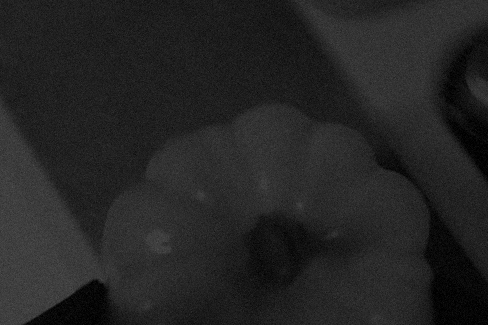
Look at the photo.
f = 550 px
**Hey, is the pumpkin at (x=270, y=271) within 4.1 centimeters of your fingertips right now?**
yep

